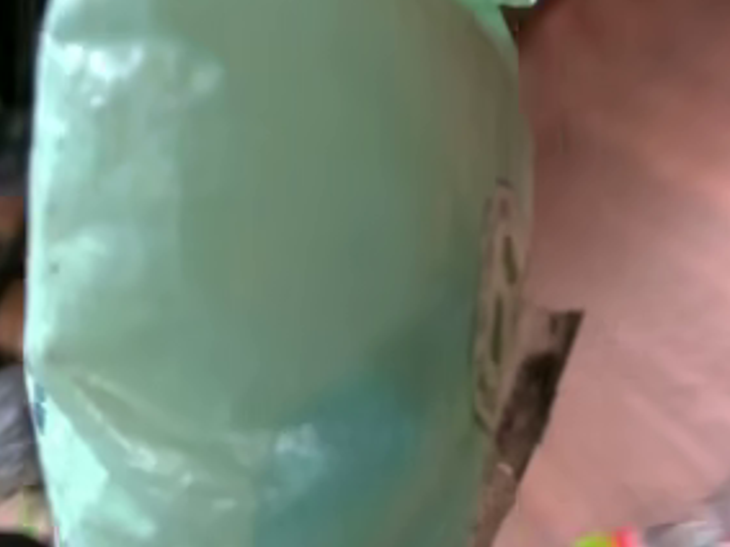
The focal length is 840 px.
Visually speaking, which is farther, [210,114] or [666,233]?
[666,233]

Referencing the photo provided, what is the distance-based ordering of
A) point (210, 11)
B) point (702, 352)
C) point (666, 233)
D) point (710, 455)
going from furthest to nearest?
point (666, 233) > point (702, 352) > point (710, 455) > point (210, 11)

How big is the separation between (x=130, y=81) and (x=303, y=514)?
3.3 cm

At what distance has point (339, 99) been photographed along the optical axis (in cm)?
6.2

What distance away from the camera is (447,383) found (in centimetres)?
7.2

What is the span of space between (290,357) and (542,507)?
349 millimetres

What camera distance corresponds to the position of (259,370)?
6.0 centimetres

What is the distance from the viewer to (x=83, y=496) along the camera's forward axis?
2.30 inches

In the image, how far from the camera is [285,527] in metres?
0.060

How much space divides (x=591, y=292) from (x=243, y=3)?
391 mm

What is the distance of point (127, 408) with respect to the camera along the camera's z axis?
5.8 cm

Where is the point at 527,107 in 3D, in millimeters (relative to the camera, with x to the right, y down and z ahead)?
(96, -100, 530)

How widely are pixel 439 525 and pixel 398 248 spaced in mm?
24

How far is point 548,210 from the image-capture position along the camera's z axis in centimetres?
47.6

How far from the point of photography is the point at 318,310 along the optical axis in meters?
0.062

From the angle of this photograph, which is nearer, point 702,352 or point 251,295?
point 251,295

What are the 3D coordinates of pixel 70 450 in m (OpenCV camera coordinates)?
(-0.021, 0.013, 0.058)

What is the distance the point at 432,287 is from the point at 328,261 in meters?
0.011

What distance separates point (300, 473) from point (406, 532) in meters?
0.012

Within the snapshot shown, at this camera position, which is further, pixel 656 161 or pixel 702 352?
pixel 656 161

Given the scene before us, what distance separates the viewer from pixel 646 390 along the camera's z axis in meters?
0.383

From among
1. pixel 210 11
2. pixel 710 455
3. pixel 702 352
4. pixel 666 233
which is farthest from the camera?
pixel 666 233

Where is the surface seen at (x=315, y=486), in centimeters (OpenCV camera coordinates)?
(-0.4, 1.6, 6.1)
